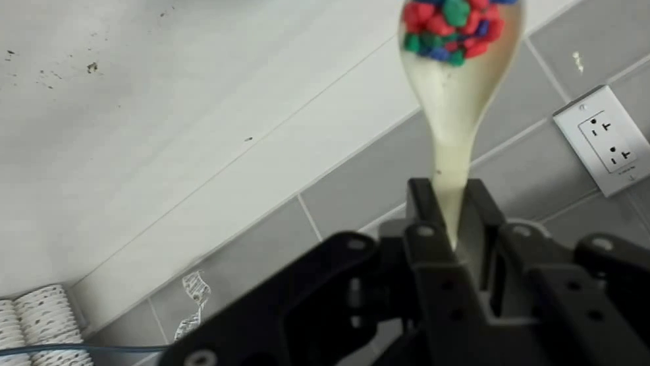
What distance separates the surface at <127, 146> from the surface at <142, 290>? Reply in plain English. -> The straight-line distance between the surface at <127, 146> and the surface at <142, 290> is 0.451 m.
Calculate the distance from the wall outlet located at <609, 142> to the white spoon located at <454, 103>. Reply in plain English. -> The Euclidean distance from the wall outlet located at <609, 142> to the white spoon located at <454, 103> measures 0.474 m.
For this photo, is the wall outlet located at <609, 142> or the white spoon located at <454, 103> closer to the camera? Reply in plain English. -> Between the wall outlet located at <609, 142> and the white spoon located at <454, 103>, the one more in the foreground is the white spoon.
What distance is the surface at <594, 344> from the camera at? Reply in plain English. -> The scene depth at the surface at <594, 344> is 0.077 m.
